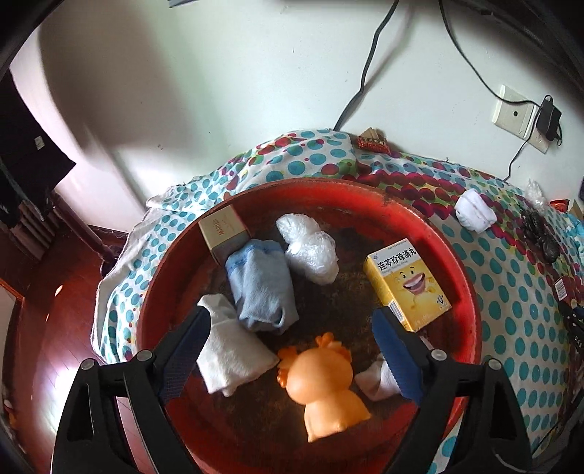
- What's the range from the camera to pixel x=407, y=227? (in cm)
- Roughly 23.5 cm.
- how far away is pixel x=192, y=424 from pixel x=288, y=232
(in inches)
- About 8.3 in apart.
